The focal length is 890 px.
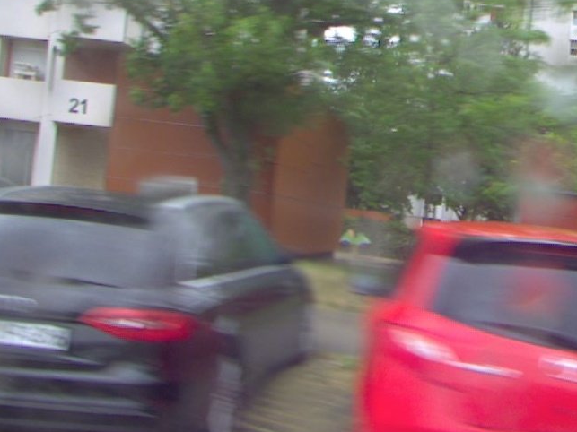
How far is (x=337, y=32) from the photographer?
14484 mm

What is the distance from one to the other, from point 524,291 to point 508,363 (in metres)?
0.29

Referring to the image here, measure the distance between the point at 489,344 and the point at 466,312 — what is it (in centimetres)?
16

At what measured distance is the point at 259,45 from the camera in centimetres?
1265

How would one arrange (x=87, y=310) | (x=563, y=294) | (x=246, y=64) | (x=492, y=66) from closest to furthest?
(x=563, y=294), (x=87, y=310), (x=246, y=64), (x=492, y=66)

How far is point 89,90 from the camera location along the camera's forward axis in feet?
99.1

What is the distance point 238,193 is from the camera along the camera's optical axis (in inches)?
619

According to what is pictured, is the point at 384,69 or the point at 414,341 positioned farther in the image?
the point at 384,69

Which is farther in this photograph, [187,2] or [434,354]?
[187,2]

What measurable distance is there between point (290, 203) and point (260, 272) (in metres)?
12.2

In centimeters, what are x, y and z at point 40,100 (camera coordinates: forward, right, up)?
(3195, -796, 364)

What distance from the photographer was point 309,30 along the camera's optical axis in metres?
14.1

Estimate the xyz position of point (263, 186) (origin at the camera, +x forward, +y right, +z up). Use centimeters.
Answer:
(1736, -42, 53)

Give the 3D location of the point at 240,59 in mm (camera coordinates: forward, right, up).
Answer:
(12764, -612, 2079)

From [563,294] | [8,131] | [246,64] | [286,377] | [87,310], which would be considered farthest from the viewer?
[8,131]

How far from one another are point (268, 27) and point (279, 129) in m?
1.55

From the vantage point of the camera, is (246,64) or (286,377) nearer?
(286,377)

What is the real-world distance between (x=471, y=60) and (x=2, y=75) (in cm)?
1760

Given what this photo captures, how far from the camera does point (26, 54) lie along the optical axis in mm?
32996

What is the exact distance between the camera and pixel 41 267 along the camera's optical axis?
4670mm

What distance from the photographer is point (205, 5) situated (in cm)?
1310

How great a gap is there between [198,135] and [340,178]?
656 centimetres

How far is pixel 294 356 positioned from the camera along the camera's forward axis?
311 inches
